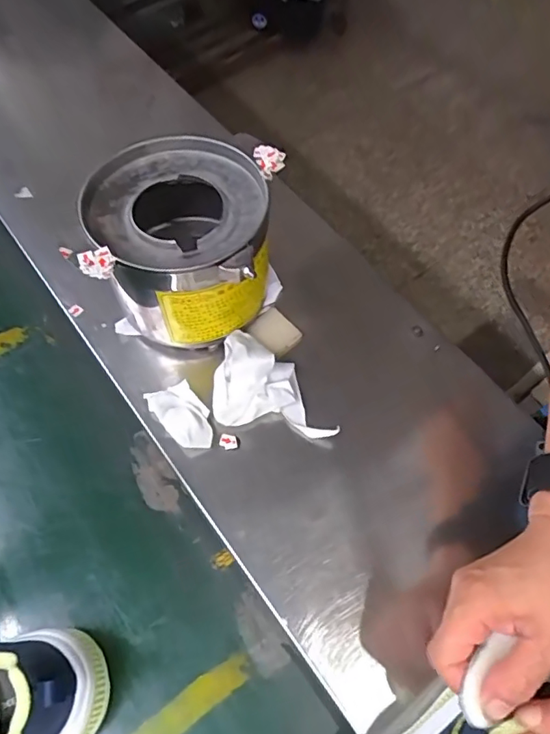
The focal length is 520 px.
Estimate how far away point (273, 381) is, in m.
0.420
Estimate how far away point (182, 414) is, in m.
0.417
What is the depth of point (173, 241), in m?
0.386
